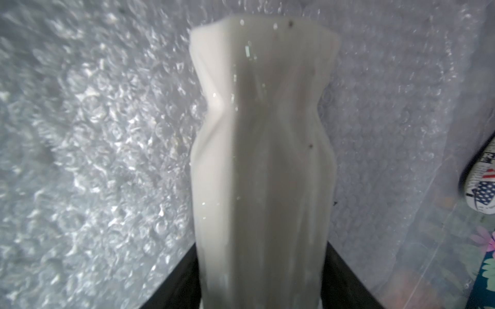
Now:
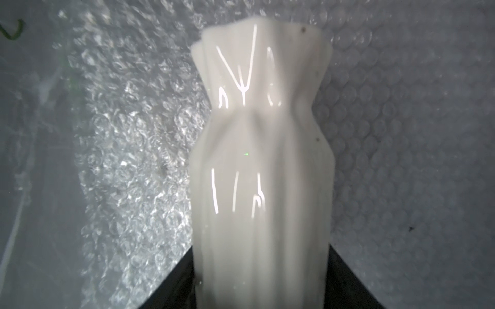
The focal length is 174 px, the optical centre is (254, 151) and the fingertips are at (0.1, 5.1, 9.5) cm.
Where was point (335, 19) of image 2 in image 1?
out of view
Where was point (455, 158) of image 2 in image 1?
[369, 142]
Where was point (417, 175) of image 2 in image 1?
[343, 157]
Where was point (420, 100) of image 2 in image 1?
[351, 89]
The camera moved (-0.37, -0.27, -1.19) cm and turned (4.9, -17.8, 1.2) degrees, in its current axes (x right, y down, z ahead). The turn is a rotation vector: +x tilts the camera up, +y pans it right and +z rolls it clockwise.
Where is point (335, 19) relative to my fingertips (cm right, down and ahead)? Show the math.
Match in image 1: out of view, so can't triangulate
Depth by eye ≈ 9.9 cm
Right of the camera ≈ 4.6 cm
Down from the camera ≈ -7.0 cm
Offset = (right, down, depth) − fingertips = (4.6, -7.0, 9.9) − (0.1, 5.1, 9.5) = (4.5, -12.1, 0.4) cm
Between the fingers? no
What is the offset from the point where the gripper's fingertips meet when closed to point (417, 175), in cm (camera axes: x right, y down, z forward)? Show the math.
Match in image 1: (343, 157)
Lens distortion: small
With the camera's turn undone = (343, 157) rotated by (-4.9, 17.8, -1.2) degrees = (429, 173)
Disparity in x = 429 − 417 = 12 px
Pixels from centre = 429 − 254 = 175 px
Depth = (focal length × move right − pixels from centre × move ahead) / disparity = (174 × (-0.37) − 175 × (-1.19)) / 12 = (-64.38 − (-208.25)) / 12 = 143.87 / 12 = 12.0 cm
Right of the camera = (x − centre x) × depth / focal length = (417 − 254) × 12.0 / 174 = 11.2 cm
Down from the camera = (y − centre y) × depth / focal length = (175 − 151) × 12.0 / 174 = 1.7 cm
Offset = (right, down, depth) − fingertips = (11.2, 1.7, 12.0) − (0.1, 5.1, 9.5) = (11.1, -3.4, 2.5) cm
Between the fingers? no
